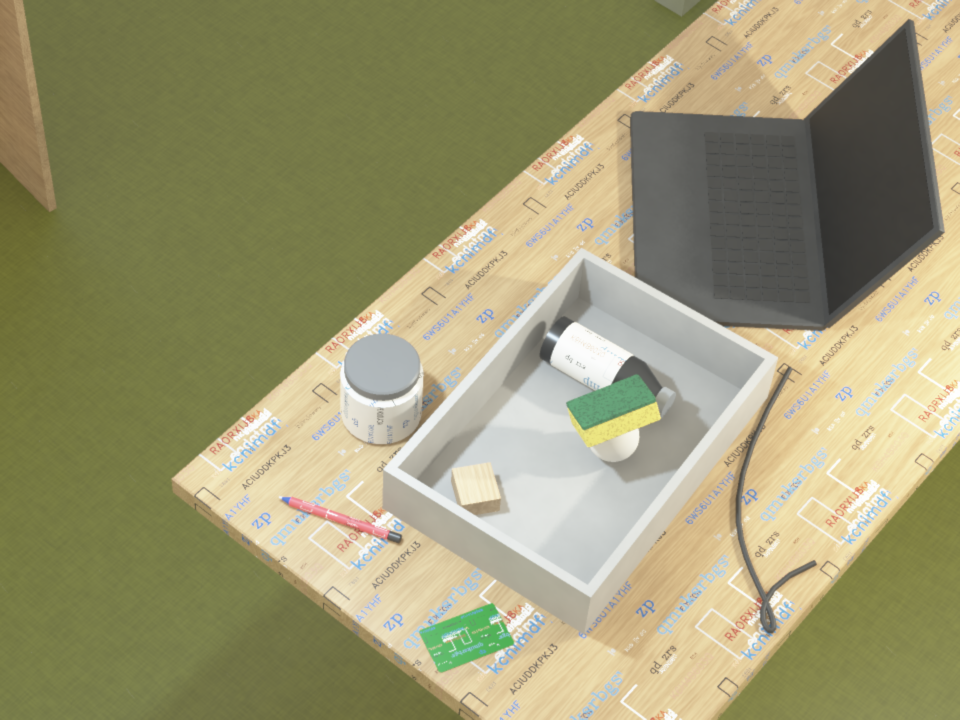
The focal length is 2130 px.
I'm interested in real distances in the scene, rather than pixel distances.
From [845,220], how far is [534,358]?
40.6cm

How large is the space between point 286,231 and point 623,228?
0.975 m

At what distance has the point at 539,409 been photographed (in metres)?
2.372

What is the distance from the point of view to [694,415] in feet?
7.800

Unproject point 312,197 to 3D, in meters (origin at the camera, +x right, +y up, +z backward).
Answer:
(-0.271, 0.263, -3.436)

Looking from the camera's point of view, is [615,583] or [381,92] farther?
[381,92]

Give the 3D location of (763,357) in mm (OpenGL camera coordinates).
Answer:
(312, 3, -2341)

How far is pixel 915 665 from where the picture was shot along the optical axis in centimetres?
297.2

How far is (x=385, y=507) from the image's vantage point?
89.75 inches

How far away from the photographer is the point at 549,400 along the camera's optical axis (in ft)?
7.808

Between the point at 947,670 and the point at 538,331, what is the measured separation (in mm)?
937

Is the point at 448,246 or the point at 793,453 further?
the point at 448,246

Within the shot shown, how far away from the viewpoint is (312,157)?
137.31 inches

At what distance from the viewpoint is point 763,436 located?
236.9cm

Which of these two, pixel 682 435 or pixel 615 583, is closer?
pixel 615 583

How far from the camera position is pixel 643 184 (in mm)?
2570

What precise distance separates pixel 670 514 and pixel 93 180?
1497mm
